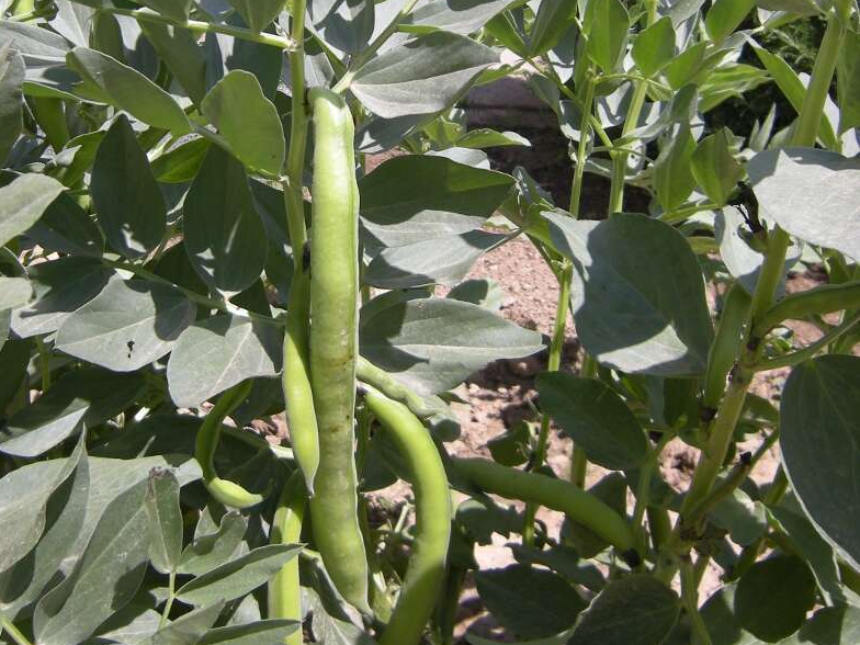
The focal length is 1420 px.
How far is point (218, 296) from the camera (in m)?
0.621
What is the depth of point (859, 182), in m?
0.516
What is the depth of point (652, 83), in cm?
78.3
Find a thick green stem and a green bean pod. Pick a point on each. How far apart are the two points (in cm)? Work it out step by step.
Thick green stem: at (296, 86), depth ≈ 57.4 cm
Green bean pod: at (336, 344), depth ≈ 54.7 cm
Gap in the image plane ≈ 10.2 cm
Depth gap = 57.4 − 54.7 = 2.7 cm
Straight-line distance = √(gap in the image plane² + depth gap²) = √(10.2² + 2.7²) = 10.6 cm
